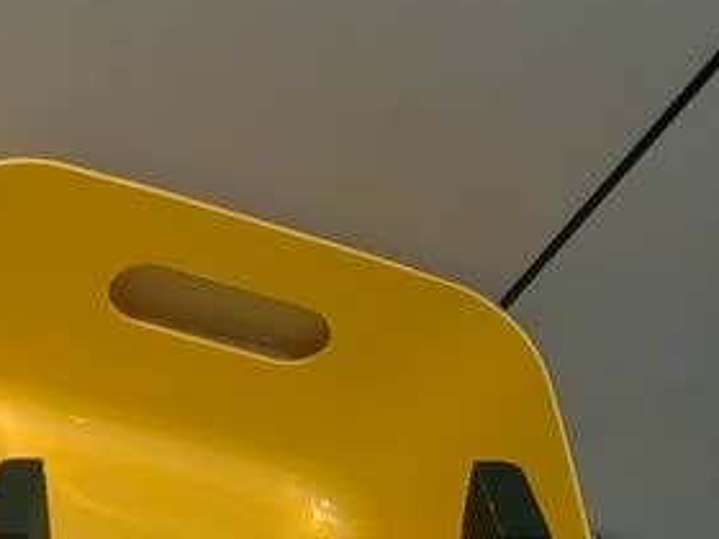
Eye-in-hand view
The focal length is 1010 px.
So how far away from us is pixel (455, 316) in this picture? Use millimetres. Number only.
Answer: 357
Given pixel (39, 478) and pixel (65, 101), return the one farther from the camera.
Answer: pixel (65, 101)
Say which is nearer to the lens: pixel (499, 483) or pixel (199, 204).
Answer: pixel (499, 483)
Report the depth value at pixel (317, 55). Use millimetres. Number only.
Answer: 287
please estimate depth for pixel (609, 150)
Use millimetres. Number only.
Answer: 316
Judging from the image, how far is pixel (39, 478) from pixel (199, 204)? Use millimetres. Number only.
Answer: 169
